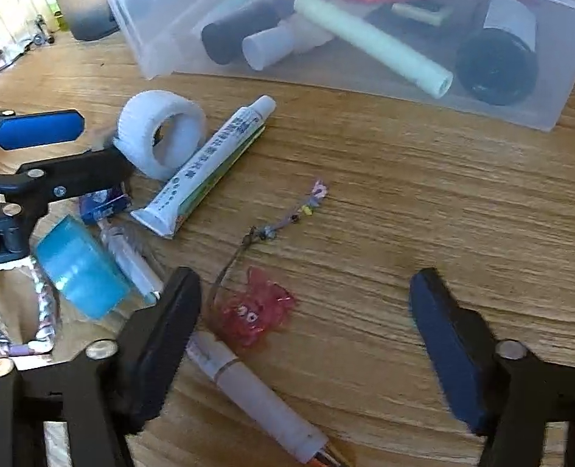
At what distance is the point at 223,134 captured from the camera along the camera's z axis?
6.40 inches

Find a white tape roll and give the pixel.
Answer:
(165, 134)

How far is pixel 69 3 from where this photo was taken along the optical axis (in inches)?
9.78

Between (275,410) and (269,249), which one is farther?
(269,249)

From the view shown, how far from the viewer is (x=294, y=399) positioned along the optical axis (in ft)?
0.374

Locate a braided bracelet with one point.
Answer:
(13, 313)

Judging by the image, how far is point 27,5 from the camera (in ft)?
1.164

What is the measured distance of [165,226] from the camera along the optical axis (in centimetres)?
14.8

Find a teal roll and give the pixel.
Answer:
(80,270)

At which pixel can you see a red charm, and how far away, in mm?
(256, 307), 132 mm

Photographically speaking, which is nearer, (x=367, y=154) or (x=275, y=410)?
(x=275, y=410)

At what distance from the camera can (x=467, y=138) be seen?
0.155m

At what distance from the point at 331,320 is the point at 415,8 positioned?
0.125 meters

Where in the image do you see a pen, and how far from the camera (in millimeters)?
(262, 404), 107 millimeters

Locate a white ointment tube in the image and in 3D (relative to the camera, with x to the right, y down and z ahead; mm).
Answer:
(213, 167), at (-32, -28, 158)

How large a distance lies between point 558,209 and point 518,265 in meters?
0.035

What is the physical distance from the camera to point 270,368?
12.1cm

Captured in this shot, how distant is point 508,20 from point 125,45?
0.286 m

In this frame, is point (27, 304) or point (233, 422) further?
point (27, 304)

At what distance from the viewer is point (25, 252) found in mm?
109

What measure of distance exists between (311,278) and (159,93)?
0.341 feet

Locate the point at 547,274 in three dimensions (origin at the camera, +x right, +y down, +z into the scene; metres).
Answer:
(0.097, 0.019, 0.116)

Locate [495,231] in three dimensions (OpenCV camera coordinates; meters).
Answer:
(0.080, 0.002, 0.130)
